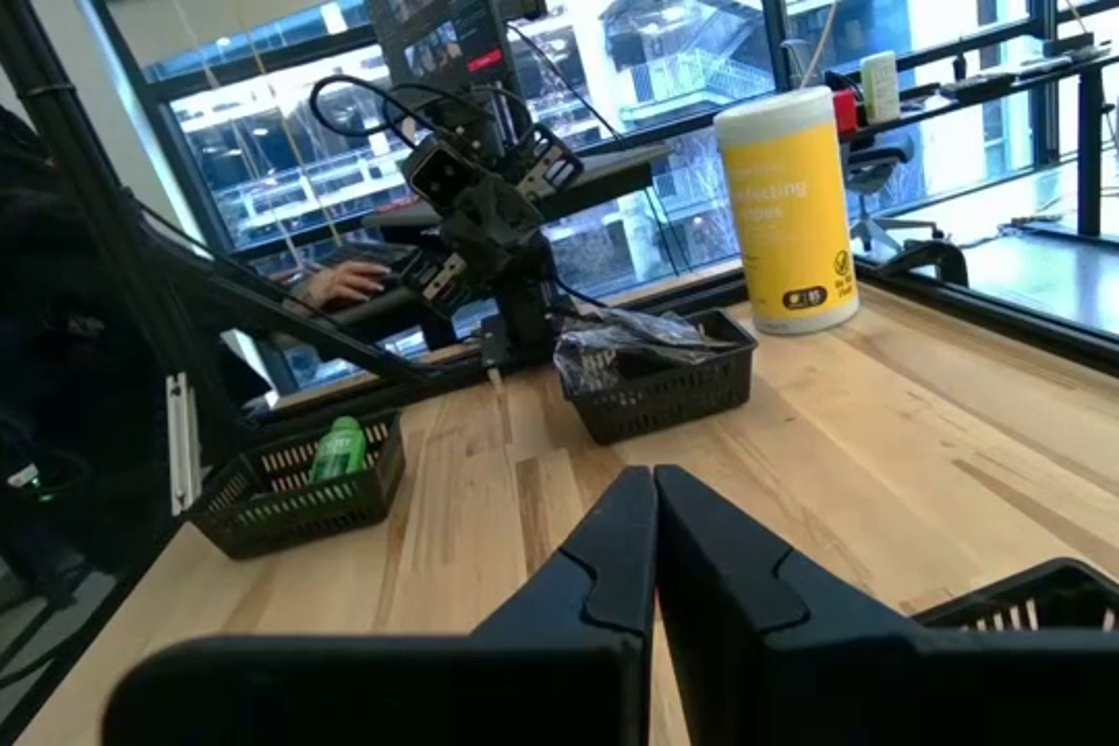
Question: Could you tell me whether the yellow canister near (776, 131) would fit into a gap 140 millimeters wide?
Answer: yes

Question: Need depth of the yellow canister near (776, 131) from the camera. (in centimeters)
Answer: 57.9

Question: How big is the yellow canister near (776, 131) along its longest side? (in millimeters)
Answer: 214

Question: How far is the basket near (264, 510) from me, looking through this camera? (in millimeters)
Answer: 505

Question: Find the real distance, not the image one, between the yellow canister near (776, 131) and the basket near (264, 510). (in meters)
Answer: 0.518

